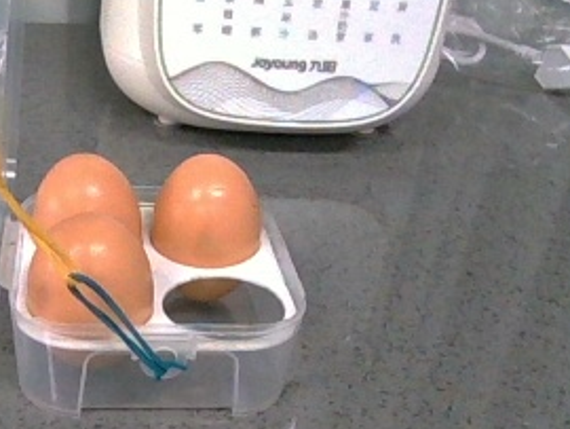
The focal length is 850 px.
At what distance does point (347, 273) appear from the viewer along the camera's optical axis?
0.393m

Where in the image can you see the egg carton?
(161, 372)

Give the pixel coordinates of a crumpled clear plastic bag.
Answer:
(552, 36)

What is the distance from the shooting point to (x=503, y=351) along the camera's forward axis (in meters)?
0.353

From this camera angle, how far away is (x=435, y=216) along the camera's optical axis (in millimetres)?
458

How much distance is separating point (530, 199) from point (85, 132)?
25.5 centimetres

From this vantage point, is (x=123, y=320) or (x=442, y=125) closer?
(x=123, y=320)

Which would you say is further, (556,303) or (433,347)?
(556,303)

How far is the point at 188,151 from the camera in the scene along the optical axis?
0.494 metres

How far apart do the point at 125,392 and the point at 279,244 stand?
0.089m

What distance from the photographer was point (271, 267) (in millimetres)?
319

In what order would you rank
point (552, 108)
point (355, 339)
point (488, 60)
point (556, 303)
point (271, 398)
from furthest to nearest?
point (488, 60), point (552, 108), point (556, 303), point (355, 339), point (271, 398)

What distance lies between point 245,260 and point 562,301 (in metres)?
0.158

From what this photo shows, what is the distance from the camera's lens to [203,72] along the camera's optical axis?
18.44 inches

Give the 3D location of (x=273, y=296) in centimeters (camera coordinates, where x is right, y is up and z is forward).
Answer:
(-0.5, -3.0, 31.1)

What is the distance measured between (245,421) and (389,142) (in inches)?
11.49

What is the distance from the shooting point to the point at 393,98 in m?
0.494

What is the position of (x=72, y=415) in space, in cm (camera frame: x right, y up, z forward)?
(-7.1, -6.8, 27.5)

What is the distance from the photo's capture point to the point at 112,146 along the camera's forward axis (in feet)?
1.601
